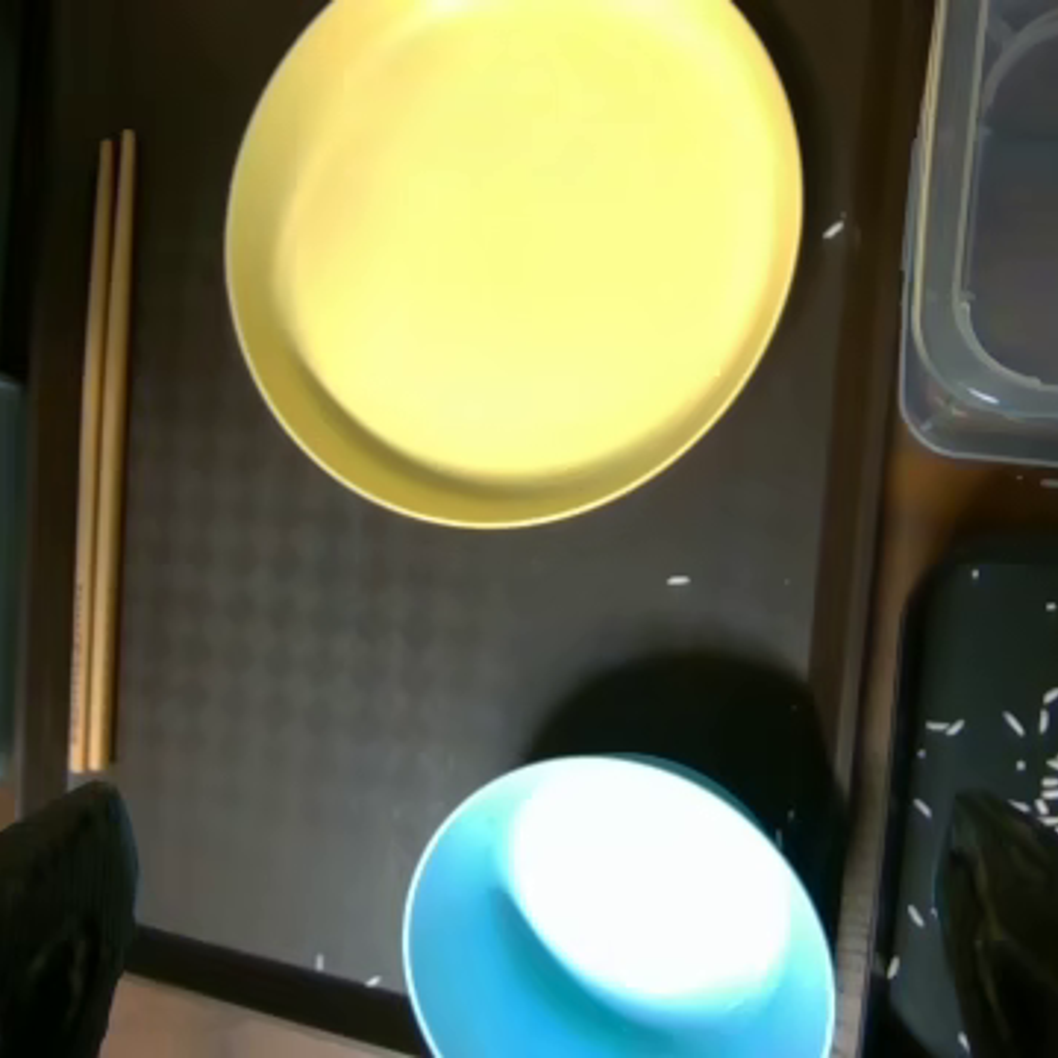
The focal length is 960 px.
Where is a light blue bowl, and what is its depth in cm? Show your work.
Location: (509, 997)
Edge pixels: (407, 908), (809, 908)
Size in the image = 809 - 407 = 402 px
Actual size: about 11.3 cm
Depth = focal length * actual size / size in the image = 960 * 11.3 / 402 = 27.0 cm
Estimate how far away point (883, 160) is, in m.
0.27
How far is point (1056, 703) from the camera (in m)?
0.26
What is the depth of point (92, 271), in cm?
35.3
